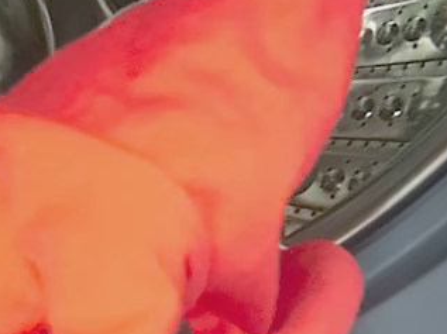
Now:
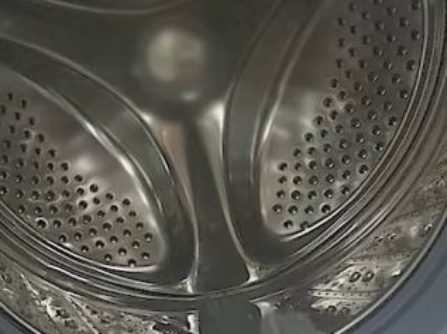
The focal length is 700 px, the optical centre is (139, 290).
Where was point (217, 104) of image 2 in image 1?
out of view
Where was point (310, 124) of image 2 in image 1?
out of view
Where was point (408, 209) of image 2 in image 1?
out of view
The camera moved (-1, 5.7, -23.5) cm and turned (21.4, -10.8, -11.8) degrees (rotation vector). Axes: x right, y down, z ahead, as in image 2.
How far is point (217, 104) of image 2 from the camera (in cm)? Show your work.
Same point in image 1: out of view, so can't triangulate
Depth ≈ 68.4 cm
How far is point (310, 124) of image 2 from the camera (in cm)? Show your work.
Same point in image 1: out of view, so can't triangulate
Depth ≈ 69.7 cm
